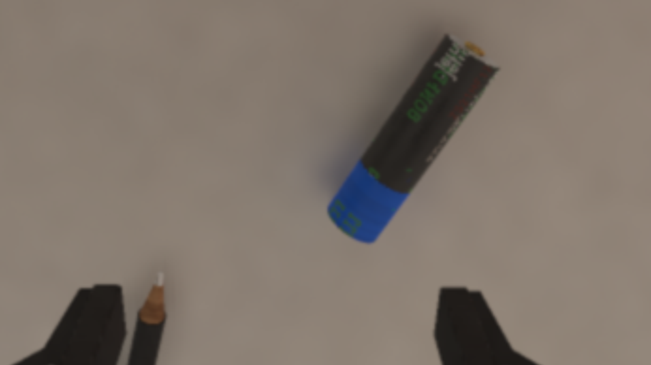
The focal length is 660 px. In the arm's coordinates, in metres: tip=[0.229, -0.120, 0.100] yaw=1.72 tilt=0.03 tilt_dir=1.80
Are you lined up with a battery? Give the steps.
Battery: at (412, 138)
Where the gripper would land: (278, 193)
Gap right in the picture ≈ 0.038 m
Gap up in the picture ≈ 0.028 m
Picture right, in the arm's axes = (cos(yaw), sin(yaw)) = (cos(1.72), sin(1.72)) = (-0.149, 0.989)
Picture up, in the arm's axes = (-sin(yaw), cos(yaw)) = (-0.989, -0.149)
Move = gap right × picture right + gap up × picture up = 0.038 × (-0.149, 0.989) + 0.028 × (-0.989, -0.149) = (-0.033, 0.033) m
Target = tip + move = (0.229, -0.120) + (-0.033, 0.033) = (0.196, -0.087) m
Distance to move = √((-0.033)² + 0.033²) = 0.047 m
Lined up (within 0.02 m)? 0.047 ≥ 0.02, so no
